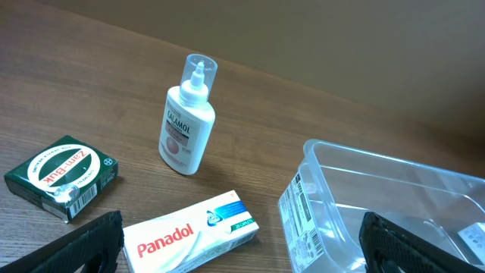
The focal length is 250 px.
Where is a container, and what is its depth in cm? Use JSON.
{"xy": [351, 181], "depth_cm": 30.1}
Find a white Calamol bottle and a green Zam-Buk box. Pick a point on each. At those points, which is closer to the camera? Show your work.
White Calamol bottle: at (189, 116), depth ≈ 24.5 cm
Green Zam-Buk box: at (61, 178), depth ≈ 21.8 cm
Depths: 21.8 < 24.5
Closer to the camera: green Zam-Buk box
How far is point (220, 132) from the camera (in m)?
0.389
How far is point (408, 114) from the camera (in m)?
0.747
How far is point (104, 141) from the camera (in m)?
0.297
